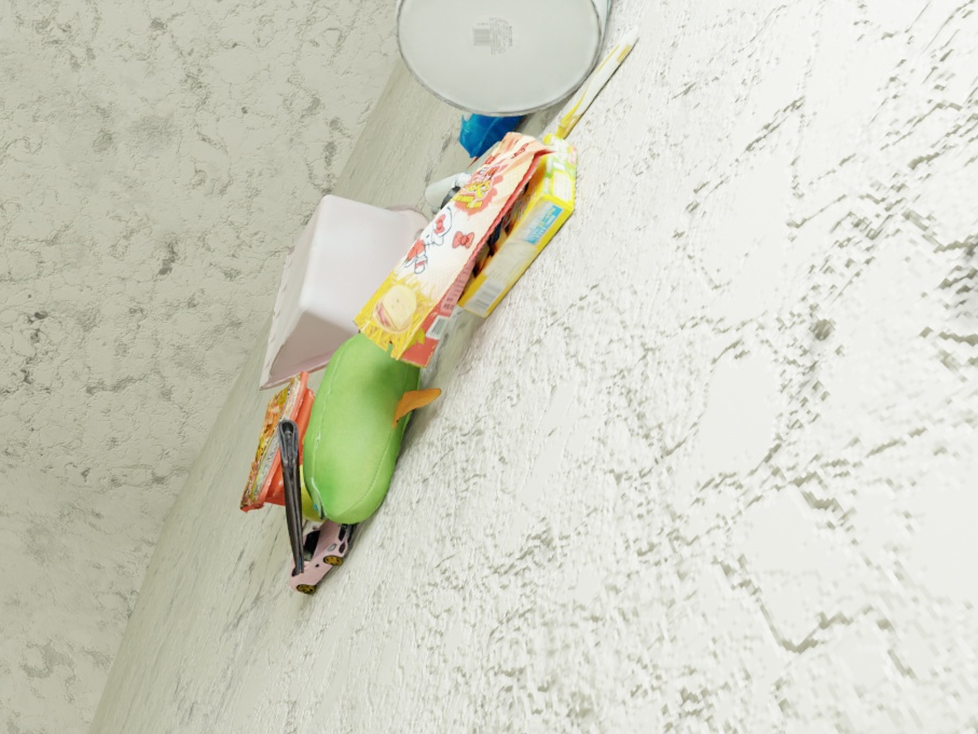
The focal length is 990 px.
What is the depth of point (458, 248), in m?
0.780
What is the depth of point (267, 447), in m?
1.155
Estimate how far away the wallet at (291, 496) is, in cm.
95.0
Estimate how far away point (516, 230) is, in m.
0.811
